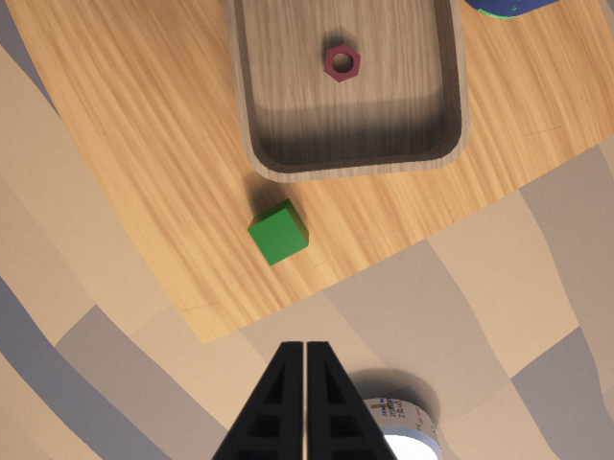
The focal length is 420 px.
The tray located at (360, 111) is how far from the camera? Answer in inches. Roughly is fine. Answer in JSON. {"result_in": 8}
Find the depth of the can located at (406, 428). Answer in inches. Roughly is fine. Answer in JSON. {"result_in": 9}
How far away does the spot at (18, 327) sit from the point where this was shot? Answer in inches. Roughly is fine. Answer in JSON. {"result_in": 10}
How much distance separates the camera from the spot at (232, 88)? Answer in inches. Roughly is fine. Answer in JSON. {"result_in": 8}
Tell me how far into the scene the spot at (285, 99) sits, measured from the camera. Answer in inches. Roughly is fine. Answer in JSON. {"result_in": 8}
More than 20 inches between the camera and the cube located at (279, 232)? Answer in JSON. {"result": false}
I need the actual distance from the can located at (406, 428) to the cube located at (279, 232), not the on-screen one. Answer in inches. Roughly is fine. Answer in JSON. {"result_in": 5}
